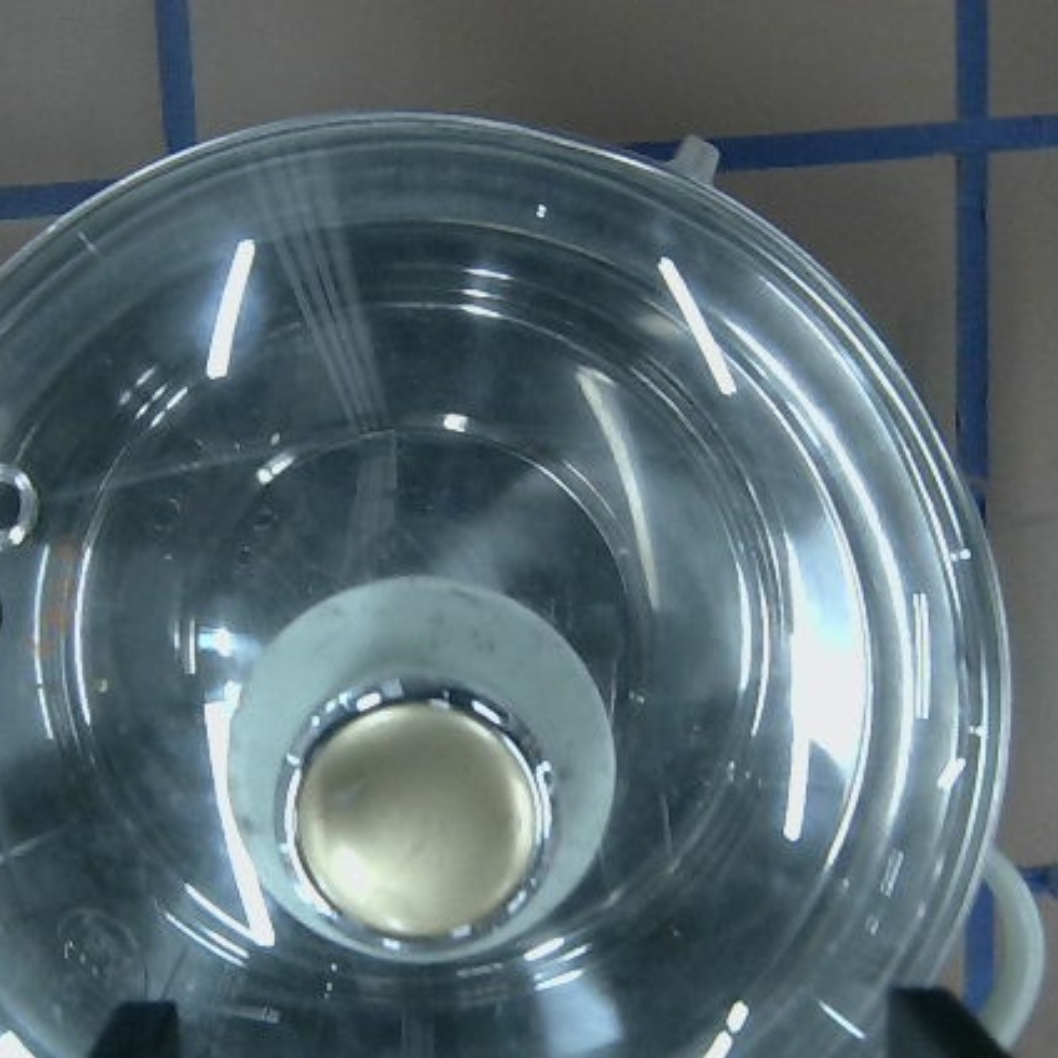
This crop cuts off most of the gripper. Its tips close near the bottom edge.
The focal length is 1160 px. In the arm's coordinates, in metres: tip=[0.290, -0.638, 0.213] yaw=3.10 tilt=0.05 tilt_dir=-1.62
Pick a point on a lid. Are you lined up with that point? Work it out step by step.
Lid: pixel (415, 630)
Going straight down, the gripper lands at: (513, 947)
Offset right in the picture ≈ -0.015 m
Offset up in the picture ≈ 0.050 m
Picture right, in the arm's axes = (cos(yaw), sin(yaw)) = (cos(3.10), sin(3.10)) = (-0.999, 0.042)
Picture up, in the arm's axes = (-sin(yaw), cos(yaw)) = (-0.042, -0.999)
Move = offset right × picture right + offset up × picture up = -0.015 × (-0.999, 0.042) + 0.050 × (-0.042, -0.999) = (0.013, -0.051) m
New position = tip + move = (0.290, -0.638) + (0.013, -0.051) = (0.303, -0.689) m
Length of the move = √(0.013² + (-0.051)²) = 0.053 m
Lined up (within 0.02 m)? 0.053 ≥ 0.02, so no
